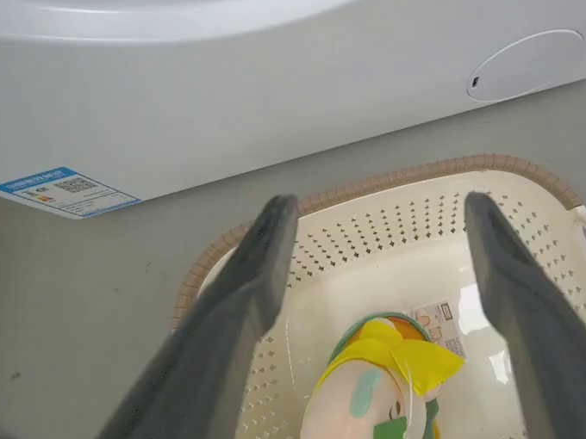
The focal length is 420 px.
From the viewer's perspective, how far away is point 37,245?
22.37 inches

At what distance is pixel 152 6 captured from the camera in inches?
10.47

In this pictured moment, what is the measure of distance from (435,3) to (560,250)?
201 millimetres

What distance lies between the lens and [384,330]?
0.312 metres

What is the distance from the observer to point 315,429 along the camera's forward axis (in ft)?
0.888

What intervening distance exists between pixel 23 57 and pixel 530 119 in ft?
1.471

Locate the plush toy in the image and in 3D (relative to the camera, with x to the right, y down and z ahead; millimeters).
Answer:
[363, 415], at (41, 116, 256)

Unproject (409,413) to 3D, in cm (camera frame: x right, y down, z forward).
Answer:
(7.3, 12.4, 26.9)

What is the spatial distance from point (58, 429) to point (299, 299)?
0.279 m

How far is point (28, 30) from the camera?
258 mm

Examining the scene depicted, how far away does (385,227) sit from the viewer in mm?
375

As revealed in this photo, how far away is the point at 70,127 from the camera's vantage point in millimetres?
348

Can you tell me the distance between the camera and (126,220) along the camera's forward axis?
54.0 cm

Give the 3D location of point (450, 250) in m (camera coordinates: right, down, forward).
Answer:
(0.159, 0.034, 0.416)

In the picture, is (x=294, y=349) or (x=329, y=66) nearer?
(x=329, y=66)

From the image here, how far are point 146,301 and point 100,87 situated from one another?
269 millimetres

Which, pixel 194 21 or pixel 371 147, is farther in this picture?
pixel 371 147

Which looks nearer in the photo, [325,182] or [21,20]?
[21,20]

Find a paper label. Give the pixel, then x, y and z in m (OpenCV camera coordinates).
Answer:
[439,317], at (0.142, 0.098, 0.405)
